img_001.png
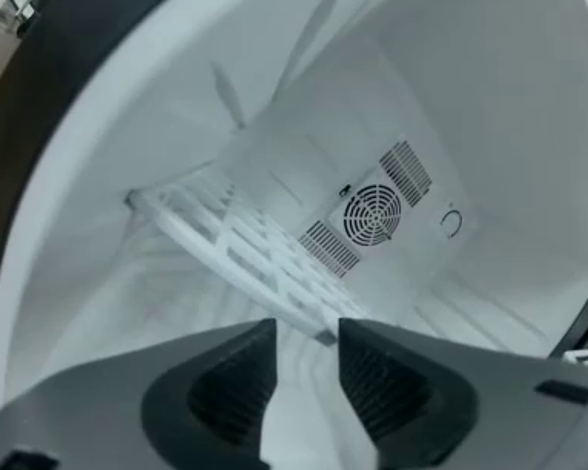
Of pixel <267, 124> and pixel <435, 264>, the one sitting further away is pixel <435, 264>.
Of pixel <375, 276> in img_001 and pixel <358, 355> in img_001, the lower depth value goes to pixel <358, 355> in img_001.
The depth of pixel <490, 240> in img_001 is 28.9cm.
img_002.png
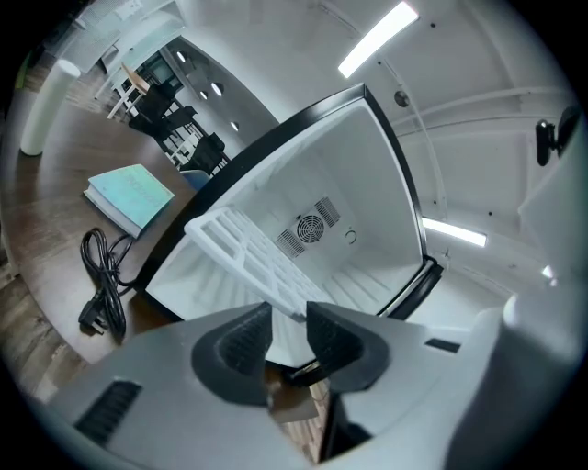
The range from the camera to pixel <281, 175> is 32.6cm.
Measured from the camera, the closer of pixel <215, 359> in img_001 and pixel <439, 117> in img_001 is pixel <215, 359> in img_001.
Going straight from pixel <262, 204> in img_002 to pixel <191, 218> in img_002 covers 22.1cm.
